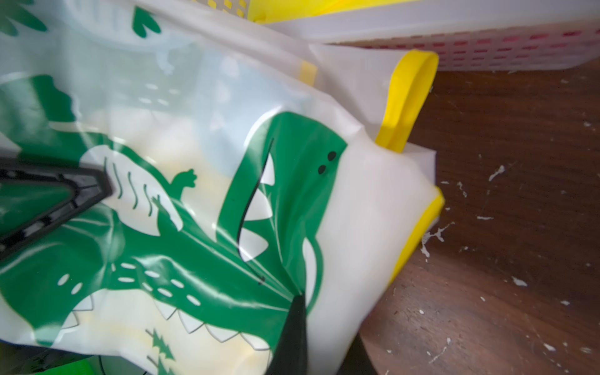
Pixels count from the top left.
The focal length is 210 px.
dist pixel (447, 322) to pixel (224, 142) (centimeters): 19.6
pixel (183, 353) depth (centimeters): 11.8
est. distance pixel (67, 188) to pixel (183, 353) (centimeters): 10.4
